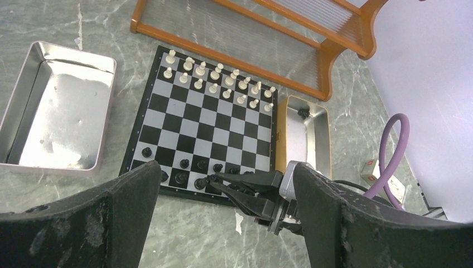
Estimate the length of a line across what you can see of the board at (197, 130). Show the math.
Actual size ≈ 28.1 cm
Opposite edges: (137, 112), (275, 155)
Size in the image = sqrt((275 - 137)^2 + (155 - 112)^2) = 145 px
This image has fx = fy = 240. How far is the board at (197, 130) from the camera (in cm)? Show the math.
Distance = focal length * actual size / size in the image = 240 * 28.1 / 145 = 46.5 cm
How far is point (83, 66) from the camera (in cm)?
41.3
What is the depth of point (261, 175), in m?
0.333
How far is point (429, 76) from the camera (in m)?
0.712
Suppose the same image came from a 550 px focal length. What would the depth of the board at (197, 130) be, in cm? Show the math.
Distance = focal length * actual size / size in the image = 550 * 28.1 / 145 = 106.6 cm
